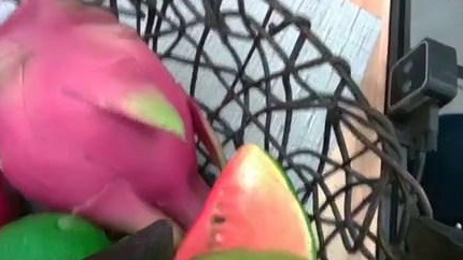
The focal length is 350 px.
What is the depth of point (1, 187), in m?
0.158
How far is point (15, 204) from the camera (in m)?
0.164
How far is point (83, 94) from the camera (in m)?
0.131
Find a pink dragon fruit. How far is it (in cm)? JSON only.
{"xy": [84, 105], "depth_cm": 13.0}
